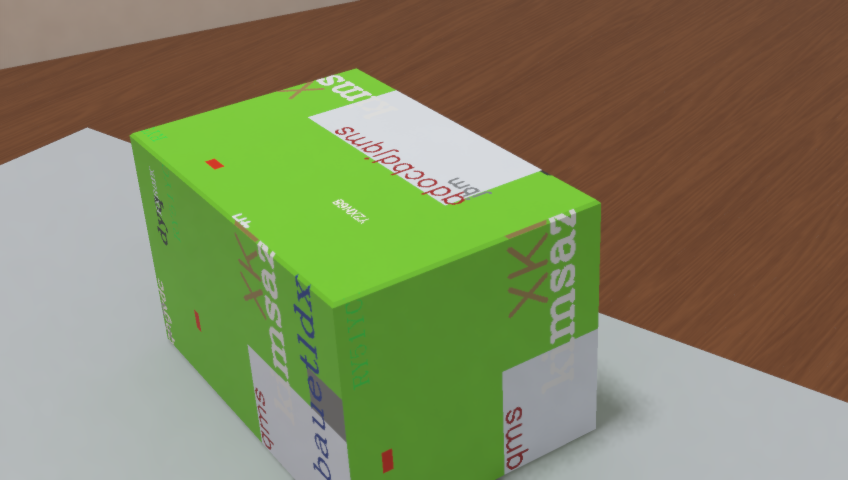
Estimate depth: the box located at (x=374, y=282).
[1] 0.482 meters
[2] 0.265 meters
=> 2
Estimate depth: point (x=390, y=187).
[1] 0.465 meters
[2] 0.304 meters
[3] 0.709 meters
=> 2
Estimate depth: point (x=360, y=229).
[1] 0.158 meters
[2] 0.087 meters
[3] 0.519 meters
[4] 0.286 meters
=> 4
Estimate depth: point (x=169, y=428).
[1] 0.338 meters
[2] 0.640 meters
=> 1
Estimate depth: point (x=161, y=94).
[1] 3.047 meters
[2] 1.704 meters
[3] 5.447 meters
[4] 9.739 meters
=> 1
